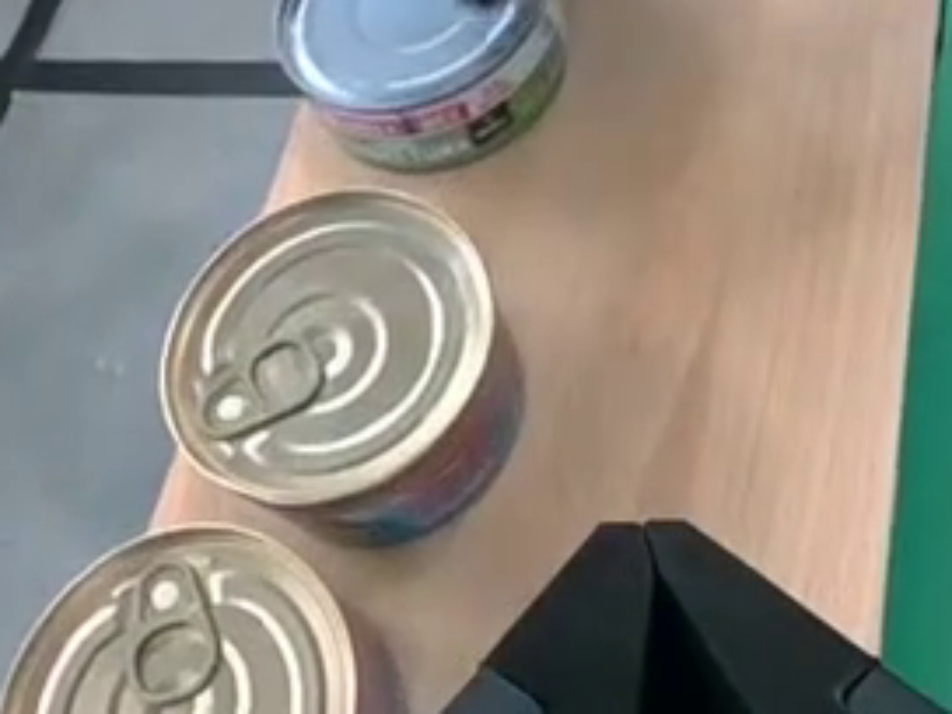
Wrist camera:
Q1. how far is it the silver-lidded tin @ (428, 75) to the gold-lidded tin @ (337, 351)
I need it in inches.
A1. About 3.4 inches.

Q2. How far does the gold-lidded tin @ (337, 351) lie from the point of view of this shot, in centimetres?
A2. It's about 26.9 centimetres away.

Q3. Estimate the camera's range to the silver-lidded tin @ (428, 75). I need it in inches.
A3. 12.1 inches from the camera.

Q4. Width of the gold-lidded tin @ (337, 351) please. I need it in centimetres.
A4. Looks like 8.9 centimetres.

